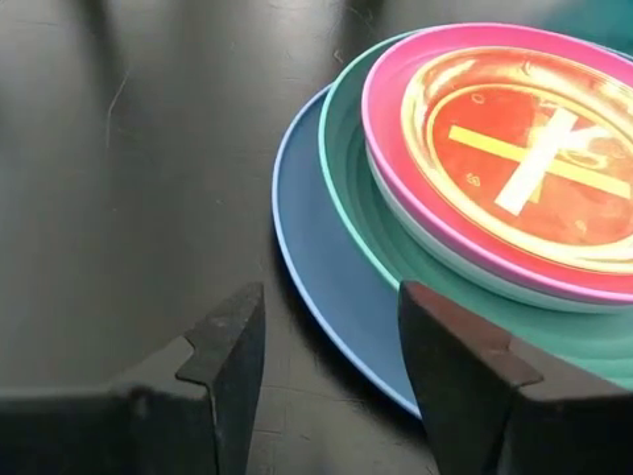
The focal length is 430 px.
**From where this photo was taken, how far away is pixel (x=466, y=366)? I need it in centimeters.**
Roughly 7.4 centimeters.

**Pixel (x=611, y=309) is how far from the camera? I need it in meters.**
The camera is 0.182 meters from pixel (x=611, y=309).

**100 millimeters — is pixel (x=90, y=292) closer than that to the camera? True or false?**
false

